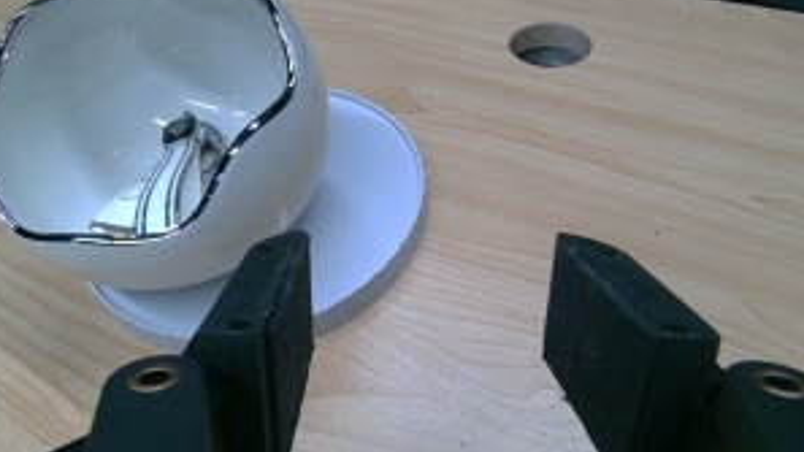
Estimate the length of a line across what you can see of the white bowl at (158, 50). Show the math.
Physical size ≈ 12.4 cm
Edge pixels: (3, 223), (294, 25)
Size in pixels = √((294 − 3)² + (223 − 25)²) = 352 px
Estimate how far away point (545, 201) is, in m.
0.282
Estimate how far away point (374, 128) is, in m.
0.307
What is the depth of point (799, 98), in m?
0.312
